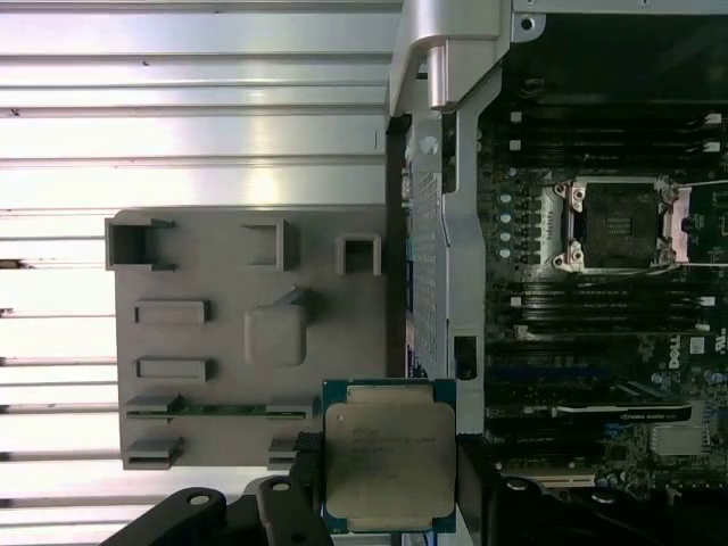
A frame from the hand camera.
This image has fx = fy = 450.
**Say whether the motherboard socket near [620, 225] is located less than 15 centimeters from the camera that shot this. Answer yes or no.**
No.

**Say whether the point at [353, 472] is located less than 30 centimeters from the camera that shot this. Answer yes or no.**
Yes.

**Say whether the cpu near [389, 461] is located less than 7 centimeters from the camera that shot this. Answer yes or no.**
No.

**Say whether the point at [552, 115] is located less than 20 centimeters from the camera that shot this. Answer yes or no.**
No.

